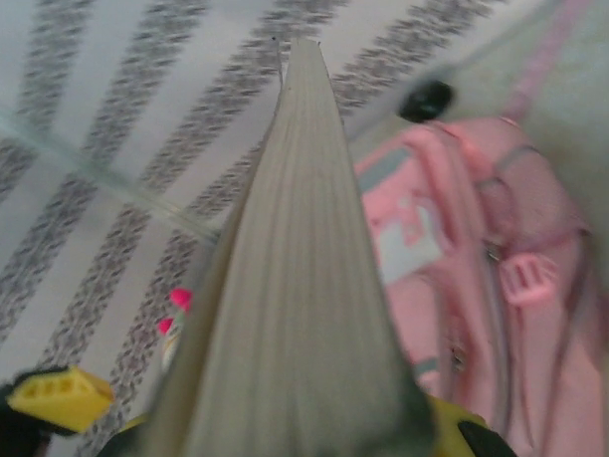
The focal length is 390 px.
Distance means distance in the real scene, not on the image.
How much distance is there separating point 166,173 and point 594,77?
79.0cm

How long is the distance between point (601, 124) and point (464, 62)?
245 mm

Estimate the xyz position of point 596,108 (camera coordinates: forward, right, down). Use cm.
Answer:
(34.8, 26.0, -10.7)

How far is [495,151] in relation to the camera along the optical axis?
35.4 cm

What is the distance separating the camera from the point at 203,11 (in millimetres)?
562

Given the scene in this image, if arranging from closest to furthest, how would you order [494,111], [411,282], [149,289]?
1. [411,282]
2. [494,111]
3. [149,289]

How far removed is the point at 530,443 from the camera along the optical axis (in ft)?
0.734

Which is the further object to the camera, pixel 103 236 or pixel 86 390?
pixel 103 236

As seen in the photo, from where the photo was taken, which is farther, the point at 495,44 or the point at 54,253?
the point at 54,253

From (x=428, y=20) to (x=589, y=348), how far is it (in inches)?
17.13

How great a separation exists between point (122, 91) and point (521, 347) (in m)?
0.741

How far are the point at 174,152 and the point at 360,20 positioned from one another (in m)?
0.477

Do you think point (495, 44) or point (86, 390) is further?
point (495, 44)

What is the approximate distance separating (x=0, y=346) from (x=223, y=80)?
628mm

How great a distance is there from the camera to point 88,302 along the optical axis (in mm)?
818

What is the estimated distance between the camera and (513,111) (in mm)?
423

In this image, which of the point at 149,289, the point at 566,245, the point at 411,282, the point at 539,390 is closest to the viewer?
the point at 539,390

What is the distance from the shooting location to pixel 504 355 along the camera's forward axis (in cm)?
25.7

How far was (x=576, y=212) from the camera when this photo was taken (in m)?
0.292

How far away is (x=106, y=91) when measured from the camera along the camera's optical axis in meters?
0.724

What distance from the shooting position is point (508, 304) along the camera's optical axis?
27.8 cm

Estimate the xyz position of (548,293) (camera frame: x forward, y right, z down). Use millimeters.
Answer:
(264, 166, 44)

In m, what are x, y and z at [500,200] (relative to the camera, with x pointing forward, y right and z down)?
(0.331, 0.165, -0.023)
